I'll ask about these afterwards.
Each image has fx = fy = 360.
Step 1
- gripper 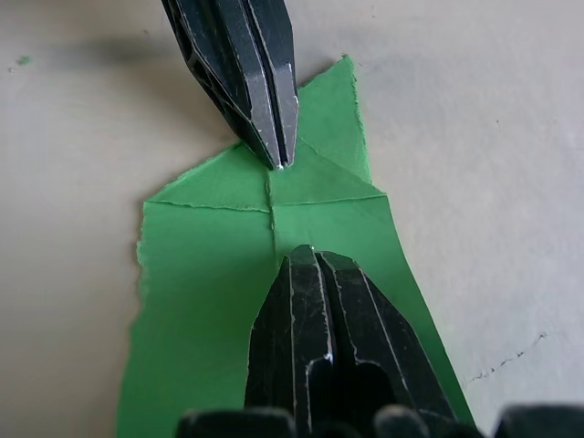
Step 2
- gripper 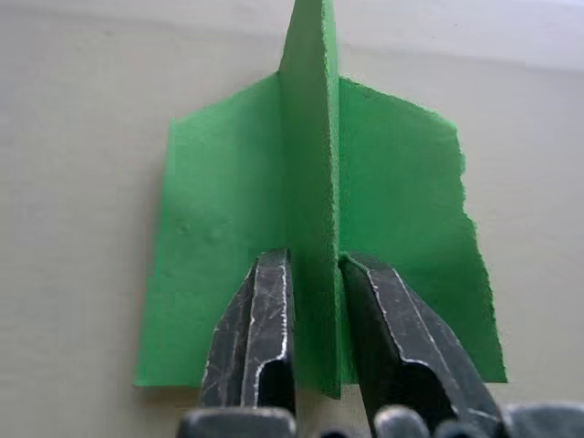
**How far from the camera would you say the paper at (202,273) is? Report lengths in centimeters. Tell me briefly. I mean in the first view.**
Roughly 10.0 cm from the viewpoint.

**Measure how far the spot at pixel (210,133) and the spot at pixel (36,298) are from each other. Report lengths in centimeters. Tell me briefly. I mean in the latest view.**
Approximately 6.7 cm.

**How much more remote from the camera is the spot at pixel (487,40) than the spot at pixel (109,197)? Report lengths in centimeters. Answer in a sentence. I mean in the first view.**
Depth difference is 5.5 cm.

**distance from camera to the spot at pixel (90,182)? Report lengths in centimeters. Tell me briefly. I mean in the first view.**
10.1 cm.

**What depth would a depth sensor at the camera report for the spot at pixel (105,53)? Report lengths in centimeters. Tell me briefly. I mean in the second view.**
Roughly 12.3 cm from the viewpoint.

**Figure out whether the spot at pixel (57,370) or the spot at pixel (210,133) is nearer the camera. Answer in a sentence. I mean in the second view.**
It's the spot at pixel (57,370).

